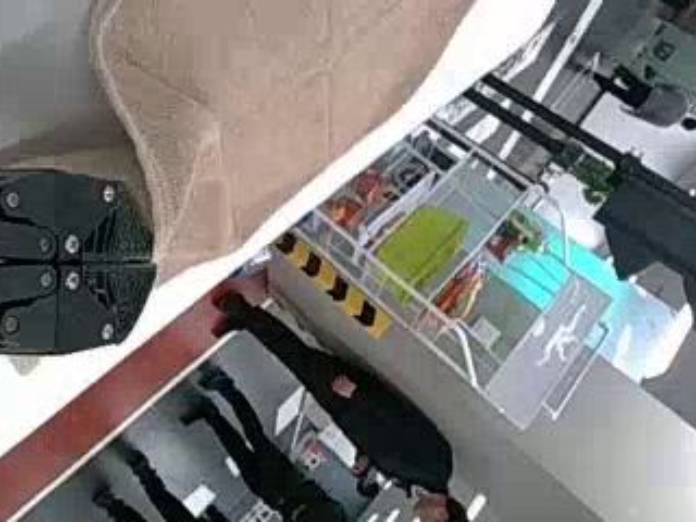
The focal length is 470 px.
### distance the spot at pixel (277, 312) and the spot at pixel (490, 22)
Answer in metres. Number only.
2.95

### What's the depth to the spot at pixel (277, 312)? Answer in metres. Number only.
3.46

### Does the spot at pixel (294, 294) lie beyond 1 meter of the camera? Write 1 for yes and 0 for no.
1

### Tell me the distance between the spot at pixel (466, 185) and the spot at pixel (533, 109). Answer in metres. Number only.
0.46

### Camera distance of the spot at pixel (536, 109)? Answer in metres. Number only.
2.19

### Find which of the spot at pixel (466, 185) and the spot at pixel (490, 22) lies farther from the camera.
spot at pixel (466, 185)

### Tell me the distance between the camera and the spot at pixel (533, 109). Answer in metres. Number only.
2.20

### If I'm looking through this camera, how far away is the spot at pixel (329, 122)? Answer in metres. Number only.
0.50

